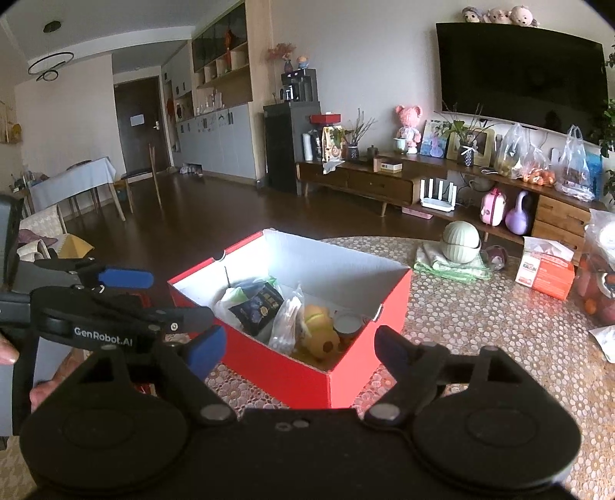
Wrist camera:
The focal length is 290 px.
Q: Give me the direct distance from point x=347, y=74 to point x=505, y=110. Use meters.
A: Best guess: 1.403 m.
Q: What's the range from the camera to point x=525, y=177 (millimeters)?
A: I'd estimate 1233 mm.
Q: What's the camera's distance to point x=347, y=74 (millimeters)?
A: About 2109 mm.
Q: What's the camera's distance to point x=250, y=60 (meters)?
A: Roughly 2.475 m.
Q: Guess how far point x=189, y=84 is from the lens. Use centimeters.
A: 361.2 cm, roughly.
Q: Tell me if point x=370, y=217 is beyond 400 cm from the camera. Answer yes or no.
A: no
